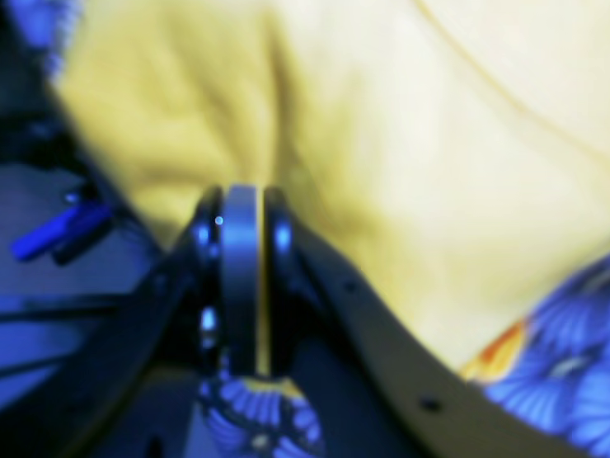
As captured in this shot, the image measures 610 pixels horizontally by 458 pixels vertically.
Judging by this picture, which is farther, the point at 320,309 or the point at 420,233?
the point at 420,233

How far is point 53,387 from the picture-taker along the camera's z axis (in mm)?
56

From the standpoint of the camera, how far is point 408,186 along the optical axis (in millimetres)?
144

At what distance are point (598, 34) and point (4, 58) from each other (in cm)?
115.7

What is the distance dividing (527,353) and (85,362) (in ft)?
0.436

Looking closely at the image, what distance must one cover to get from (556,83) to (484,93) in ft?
0.067

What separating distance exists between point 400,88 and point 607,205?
6.9cm

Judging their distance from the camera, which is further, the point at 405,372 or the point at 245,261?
the point at 245,261

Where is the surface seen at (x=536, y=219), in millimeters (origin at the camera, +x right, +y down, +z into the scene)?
(68, -3, 142)

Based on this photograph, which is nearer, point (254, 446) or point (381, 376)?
point (381, 376)

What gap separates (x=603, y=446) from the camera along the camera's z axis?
14.2cm

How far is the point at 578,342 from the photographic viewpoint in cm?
14.5

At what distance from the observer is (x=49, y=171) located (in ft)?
3.176

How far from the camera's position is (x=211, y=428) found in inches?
6.21

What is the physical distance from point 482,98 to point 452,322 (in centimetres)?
7.0

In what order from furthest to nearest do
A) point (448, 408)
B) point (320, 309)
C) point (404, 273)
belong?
point (404, 273) > point (320, 309) > point (448, 408)

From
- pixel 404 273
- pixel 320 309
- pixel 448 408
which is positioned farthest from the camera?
pixel 404 273

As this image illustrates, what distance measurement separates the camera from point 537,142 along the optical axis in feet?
0.477

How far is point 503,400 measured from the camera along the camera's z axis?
146 mm

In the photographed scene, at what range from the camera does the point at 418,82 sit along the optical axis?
0.486 ft

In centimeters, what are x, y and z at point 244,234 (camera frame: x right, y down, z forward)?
(-1.3, 0.1, 9.5)

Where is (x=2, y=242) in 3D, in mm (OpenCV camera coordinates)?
(-694, 29, 967)
